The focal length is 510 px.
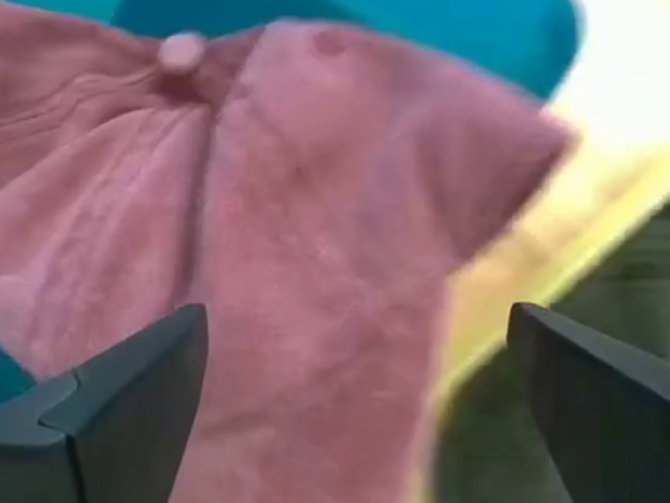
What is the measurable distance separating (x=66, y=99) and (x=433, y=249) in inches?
5.33

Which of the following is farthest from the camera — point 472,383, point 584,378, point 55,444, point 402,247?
point 472,383

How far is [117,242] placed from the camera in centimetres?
15.9

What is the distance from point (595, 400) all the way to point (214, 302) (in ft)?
0.359

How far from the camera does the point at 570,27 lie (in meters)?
0.205

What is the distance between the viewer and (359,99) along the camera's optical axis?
0.527ft

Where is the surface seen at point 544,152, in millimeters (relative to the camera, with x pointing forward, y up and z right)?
(146, 28, 60)

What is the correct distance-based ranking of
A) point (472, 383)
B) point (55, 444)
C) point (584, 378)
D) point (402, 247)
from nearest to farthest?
point (55, 444)
point (584, 378)
point (402, 247)
point (472, 383)

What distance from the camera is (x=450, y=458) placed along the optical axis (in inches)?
7.32

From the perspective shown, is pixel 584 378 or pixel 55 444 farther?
pixel 584 378

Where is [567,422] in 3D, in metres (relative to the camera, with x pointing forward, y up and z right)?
(0.088, -0.029, 0.040)

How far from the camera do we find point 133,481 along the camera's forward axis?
0.236ft

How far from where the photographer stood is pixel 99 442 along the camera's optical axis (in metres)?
0.062

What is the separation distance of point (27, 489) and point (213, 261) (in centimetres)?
11.1

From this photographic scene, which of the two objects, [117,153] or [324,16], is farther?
[324,16]

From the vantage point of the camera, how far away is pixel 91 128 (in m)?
0.174

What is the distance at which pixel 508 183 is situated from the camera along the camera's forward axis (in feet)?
0.488

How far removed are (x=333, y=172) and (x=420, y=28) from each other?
0.092 meters

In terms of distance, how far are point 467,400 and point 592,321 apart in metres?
0.053

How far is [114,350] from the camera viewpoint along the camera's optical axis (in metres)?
0.080

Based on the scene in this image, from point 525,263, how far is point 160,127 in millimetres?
146

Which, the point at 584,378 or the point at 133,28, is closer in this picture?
the point at 584,378

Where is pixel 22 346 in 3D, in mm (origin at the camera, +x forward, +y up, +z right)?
(153, -29, -96)
